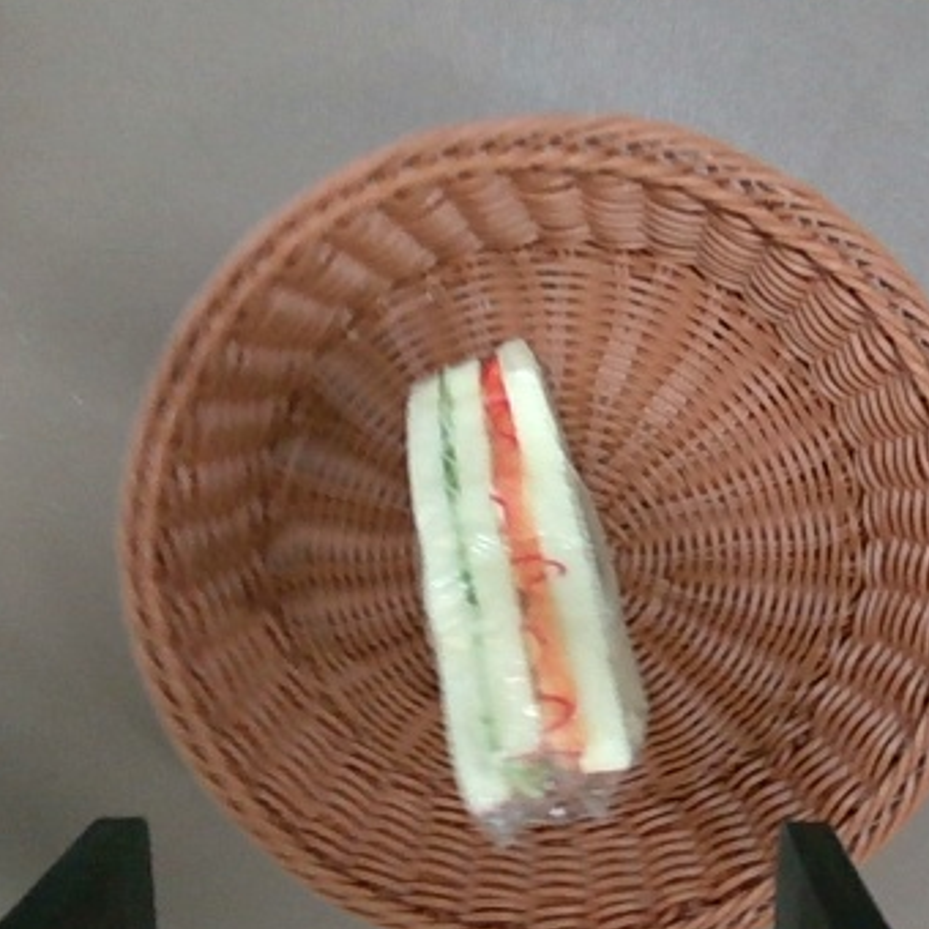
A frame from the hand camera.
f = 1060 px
Of left or right, which half of the picture contains the part of the basket at (763, 539)?
Answer:
Right
If the image centre were the origin and the x-axis pointed right, would the basket at (763, 539)'s x value be negative or positive?
Answer:
Positive
